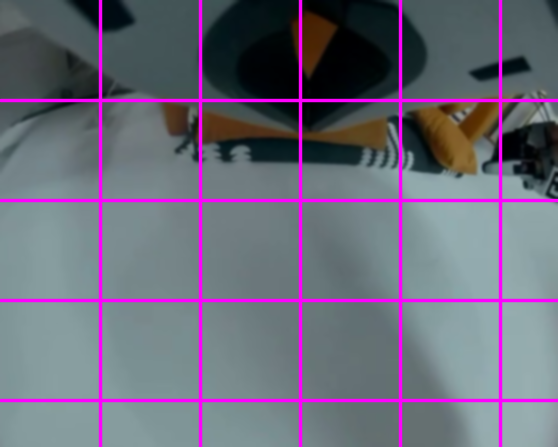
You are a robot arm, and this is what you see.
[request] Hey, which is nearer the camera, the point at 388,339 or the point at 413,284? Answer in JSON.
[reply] {"result": "point at 388,339"}
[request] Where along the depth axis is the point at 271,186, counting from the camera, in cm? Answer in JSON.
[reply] {"result_cm": 40.3}
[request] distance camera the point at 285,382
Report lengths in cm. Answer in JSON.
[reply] {"result_cm": 20.0}
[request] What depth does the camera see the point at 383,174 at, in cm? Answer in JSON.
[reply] {"result_cm": 56.0}
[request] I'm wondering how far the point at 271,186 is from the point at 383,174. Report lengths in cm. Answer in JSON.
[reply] {"result_cm": 42.1}
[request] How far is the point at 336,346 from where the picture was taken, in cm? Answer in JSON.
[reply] {"result_cm": 23.6}
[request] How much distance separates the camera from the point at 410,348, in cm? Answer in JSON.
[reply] {"result_cm": 24.1}
